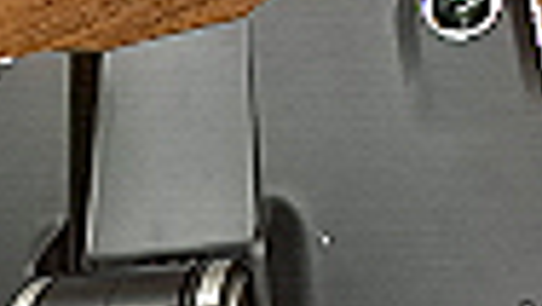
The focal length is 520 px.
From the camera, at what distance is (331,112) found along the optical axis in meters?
0.446

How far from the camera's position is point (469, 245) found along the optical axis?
0.394m

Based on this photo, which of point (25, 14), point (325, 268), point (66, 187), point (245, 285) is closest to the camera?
point (245, 285)

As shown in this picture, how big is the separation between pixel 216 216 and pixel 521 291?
25.3 cm

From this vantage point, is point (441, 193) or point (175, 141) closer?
point (441, 193)

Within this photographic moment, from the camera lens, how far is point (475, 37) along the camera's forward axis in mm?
429

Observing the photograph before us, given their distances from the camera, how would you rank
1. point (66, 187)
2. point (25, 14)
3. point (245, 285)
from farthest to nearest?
1. point (25, 14)
2. point (66, 187)
3. point (245, 285)

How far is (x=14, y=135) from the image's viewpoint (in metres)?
0.532

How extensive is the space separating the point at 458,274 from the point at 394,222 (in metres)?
0.060

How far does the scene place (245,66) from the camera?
1.704ft

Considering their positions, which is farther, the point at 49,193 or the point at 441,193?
the point at 49,193

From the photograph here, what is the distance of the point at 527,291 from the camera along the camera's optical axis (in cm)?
37.8

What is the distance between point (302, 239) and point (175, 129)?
0.184 metres

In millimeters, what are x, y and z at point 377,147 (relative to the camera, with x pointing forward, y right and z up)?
(429, 86, 4)

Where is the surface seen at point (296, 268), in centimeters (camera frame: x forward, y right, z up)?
(41.1, 2.1, -9.2)

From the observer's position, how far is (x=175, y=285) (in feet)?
1.131

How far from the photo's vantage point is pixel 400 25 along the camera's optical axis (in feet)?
1.470

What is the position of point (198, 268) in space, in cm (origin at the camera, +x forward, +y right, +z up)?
(35.8, -5.1, -8.1)

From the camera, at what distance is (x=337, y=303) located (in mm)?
398

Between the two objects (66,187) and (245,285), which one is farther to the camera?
(66,187)

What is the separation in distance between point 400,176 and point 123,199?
0.266m

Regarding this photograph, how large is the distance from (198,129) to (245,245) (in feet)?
0.425

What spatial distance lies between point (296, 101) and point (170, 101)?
148 mm
